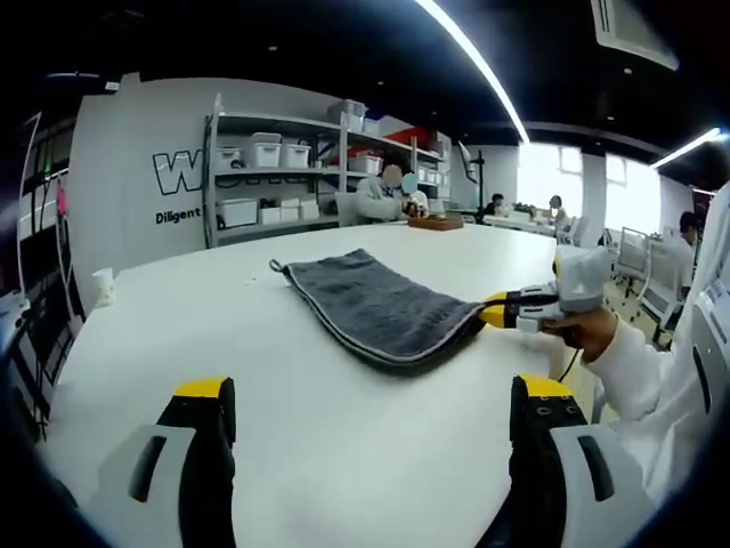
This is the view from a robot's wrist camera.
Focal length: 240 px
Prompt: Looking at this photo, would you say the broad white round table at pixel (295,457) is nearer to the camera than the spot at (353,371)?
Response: Yes.

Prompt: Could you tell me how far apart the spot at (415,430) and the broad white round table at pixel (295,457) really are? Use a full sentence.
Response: Between the spot at (415,430) and the broad white round table at pixel (295,457), the distance is 10.2 centimeters.

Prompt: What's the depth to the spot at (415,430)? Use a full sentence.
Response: The z-distance from the camera to the spot at (415,430) is 17.3 centimeters.

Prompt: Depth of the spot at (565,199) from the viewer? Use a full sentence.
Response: The estimated depth of the spot at (565,199) from the camera is 417.9 centimeters.

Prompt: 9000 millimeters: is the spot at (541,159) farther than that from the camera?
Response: No.

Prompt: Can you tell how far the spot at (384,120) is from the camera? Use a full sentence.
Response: The depth of the spot at (384,120) is 387.0 centimeters.

